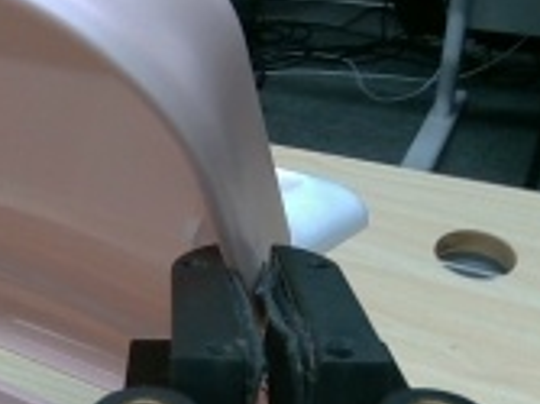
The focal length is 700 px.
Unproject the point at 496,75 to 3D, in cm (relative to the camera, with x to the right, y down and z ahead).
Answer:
(59.4, -33.1, 198.8)

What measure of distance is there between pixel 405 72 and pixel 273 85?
0.368m

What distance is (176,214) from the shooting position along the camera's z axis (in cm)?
16.5

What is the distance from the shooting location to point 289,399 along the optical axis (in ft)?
0.269

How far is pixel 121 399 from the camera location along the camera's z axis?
0.071 metres

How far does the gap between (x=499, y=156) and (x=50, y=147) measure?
1604 mm

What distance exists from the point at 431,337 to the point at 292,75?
67.04 inches

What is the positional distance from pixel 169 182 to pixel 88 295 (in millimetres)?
56

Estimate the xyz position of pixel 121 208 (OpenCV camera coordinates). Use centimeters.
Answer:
(-3.8, 0.2, 17.4)

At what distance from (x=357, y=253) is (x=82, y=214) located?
0.304 m

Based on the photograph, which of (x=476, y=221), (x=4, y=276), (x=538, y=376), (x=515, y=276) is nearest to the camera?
(x=4, y=276)

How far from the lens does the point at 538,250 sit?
1.534 ft

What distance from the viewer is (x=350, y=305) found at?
0.300 feet

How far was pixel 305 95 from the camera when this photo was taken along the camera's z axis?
1.956 meters

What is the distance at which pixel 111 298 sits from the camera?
0.632ft

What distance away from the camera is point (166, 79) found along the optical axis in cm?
8.7

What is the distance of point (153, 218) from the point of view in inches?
6.65

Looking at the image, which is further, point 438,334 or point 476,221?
point 476,221

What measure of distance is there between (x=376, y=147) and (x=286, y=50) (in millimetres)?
603

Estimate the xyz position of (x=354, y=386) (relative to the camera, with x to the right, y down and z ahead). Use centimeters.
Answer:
(0.9, 2.0, 7.8)

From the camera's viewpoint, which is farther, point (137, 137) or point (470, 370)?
point (470, 370)

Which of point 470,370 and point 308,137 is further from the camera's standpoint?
point 308,137

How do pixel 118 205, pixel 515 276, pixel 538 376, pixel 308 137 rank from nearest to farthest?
pixel 118 205, pixel 538 376, pixel 515 276, pixel 308 137
